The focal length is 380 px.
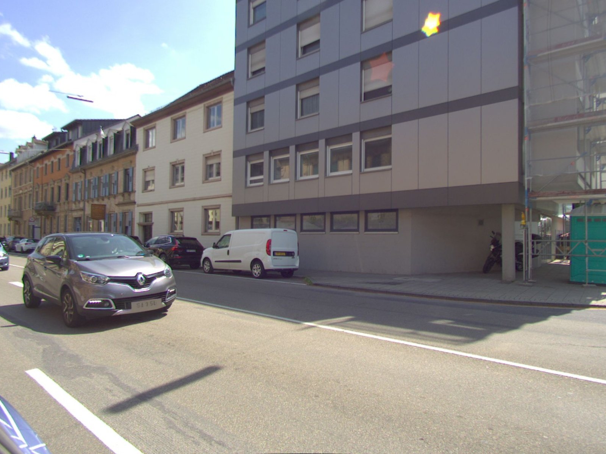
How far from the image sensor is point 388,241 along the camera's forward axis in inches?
569

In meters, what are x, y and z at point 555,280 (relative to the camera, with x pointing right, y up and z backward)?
(7.84, -1.63, -11.67)

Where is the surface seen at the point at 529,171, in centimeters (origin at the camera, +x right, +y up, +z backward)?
(690, 164, -1144)

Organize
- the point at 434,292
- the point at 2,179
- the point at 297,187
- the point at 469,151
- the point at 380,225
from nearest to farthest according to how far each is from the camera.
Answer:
1. the point at 434,292
2. the point at 469,151
3. the point at 380,225
4. the point at 297,187
5. the point at 2,179

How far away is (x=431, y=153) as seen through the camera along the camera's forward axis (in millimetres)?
12897

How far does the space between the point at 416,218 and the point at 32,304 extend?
11.6 metres

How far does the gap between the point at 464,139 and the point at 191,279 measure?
10.5 m

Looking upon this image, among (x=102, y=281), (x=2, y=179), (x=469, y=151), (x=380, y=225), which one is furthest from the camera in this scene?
(x=2, y=179)

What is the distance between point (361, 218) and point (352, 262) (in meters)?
1.79

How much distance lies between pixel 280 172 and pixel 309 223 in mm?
3573

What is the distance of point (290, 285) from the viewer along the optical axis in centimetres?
1202

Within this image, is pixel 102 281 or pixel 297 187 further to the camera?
pixel 297 187

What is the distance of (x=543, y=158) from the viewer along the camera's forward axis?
1079cm

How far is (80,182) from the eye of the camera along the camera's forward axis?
37021 mm

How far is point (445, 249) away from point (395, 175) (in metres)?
3.28

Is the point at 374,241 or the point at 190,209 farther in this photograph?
the point at 190,209

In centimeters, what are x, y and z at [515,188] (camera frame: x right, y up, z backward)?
(633, 112, -1120)

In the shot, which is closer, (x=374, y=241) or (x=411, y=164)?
(x=411, y=164)

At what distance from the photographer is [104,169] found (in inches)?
1308

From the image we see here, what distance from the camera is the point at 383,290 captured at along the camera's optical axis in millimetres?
10109

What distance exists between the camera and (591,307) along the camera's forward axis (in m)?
7.79

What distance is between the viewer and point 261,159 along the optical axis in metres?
18.9

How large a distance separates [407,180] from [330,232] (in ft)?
13.9
